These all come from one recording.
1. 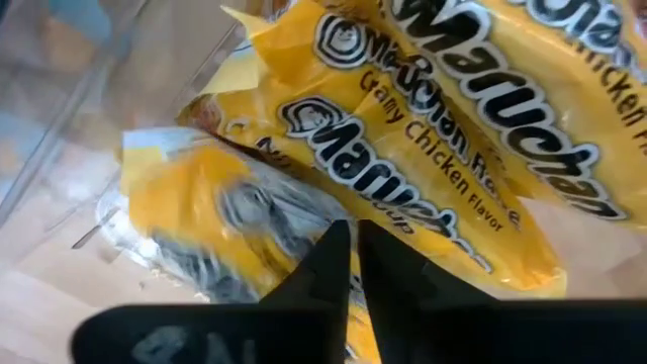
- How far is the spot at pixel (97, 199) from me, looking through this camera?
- roughly 20.0 cm
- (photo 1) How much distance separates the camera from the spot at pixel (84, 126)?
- roughly 17.8 cm
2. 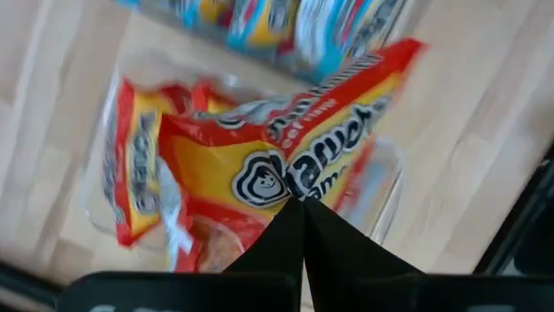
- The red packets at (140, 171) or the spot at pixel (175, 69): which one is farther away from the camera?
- the spot at pixel (175, 69)
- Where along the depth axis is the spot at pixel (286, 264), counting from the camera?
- roughly 6.1 cm
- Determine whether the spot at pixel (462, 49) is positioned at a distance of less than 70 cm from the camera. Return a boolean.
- true
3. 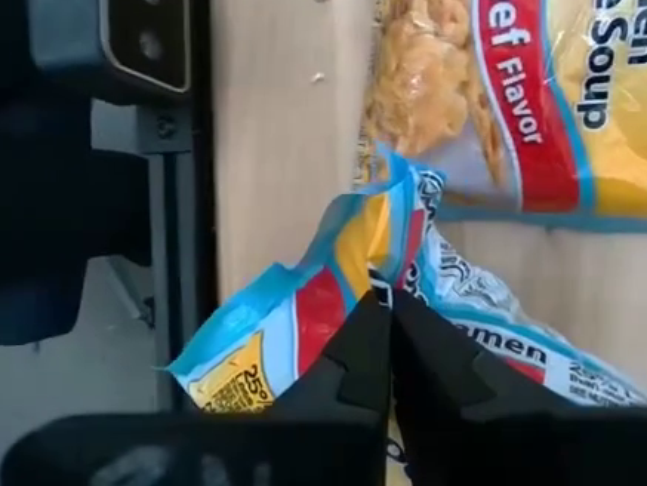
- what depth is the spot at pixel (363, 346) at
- roughly 7.6 cm
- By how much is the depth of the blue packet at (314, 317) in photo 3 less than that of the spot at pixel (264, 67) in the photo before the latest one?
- 21.2 cm
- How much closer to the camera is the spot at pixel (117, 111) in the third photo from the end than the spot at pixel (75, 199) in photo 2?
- 18.4 cm
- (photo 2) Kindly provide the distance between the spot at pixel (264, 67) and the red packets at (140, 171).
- roughly 16.5 cm
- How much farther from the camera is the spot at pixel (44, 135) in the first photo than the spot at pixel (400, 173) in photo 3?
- 6.9 cm
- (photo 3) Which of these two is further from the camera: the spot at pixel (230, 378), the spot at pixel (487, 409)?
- the spot at pixel (230, 378)
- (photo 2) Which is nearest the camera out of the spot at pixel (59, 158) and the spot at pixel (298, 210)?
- the spot at pixel (298, 210)
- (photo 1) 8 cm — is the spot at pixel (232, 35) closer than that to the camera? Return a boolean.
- false
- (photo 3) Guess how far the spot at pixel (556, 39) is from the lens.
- roughly 11.9 cm
